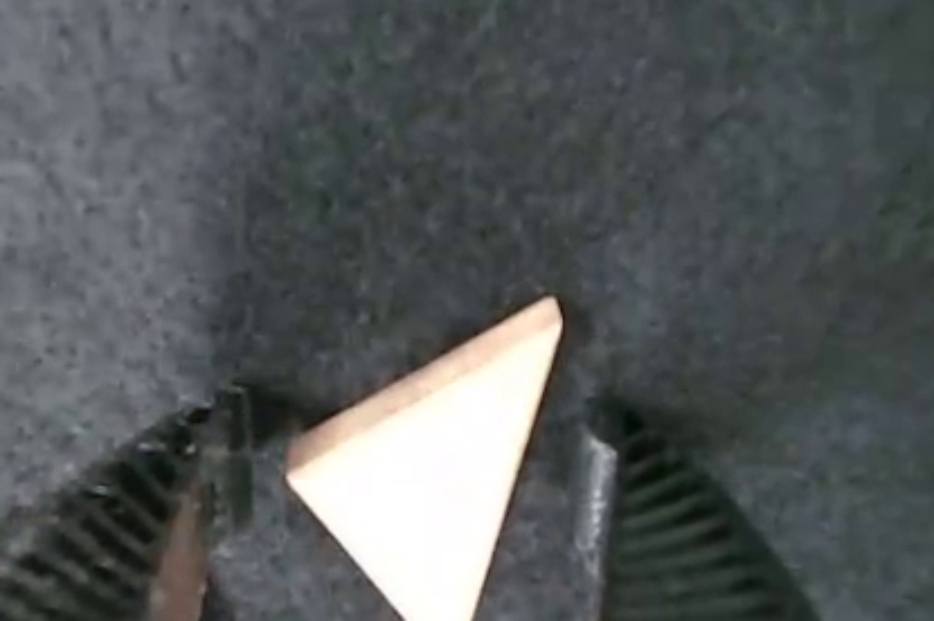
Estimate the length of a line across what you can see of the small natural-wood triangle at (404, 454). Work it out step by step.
True size ≈ 2.4 cm
Opposite edges: (316, 427), (511, 488)
Size in pixels = sqrt((511 - 316)^2 + (488 - 427)^2) = 204 px
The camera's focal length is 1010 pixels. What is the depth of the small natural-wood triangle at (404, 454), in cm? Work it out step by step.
Distance from the camera = focal length * true size / size in pixels = 1010 * 2.4 / 204 = 11.9 cm
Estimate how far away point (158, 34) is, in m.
0.097
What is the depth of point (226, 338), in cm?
11.0
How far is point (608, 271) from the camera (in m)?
0.105
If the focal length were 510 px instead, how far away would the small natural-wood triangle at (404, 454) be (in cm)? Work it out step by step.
Distance from the camera = focal length * true size / size in pixels = 510 * 2.4 / 204 = 6.0 cm
